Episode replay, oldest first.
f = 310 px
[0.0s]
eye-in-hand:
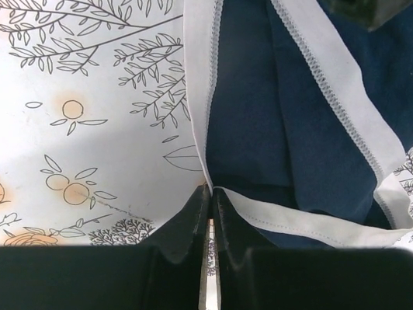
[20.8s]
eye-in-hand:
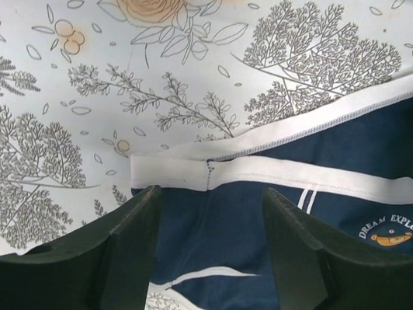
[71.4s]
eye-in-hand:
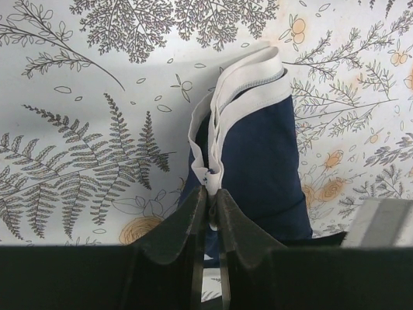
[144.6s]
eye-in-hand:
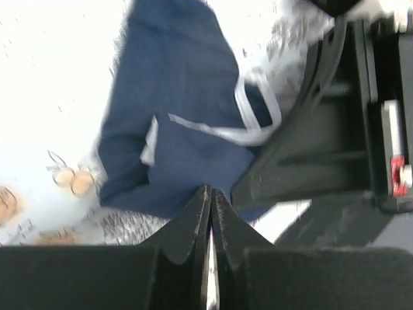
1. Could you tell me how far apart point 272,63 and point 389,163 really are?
4.1 inches
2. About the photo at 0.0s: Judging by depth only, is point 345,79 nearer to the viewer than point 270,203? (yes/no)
Yes
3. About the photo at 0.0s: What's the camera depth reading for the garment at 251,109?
4.9 inches
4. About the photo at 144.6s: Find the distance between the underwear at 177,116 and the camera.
7.1 inches
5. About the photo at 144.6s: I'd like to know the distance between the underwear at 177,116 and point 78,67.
2.3 inches
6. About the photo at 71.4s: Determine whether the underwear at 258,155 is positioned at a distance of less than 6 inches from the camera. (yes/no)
No
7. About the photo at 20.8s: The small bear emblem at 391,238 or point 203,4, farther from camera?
The small bear emblem at 391,238
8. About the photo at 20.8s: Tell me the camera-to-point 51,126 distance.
7.3 inches
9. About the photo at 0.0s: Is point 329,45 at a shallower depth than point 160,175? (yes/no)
Yes
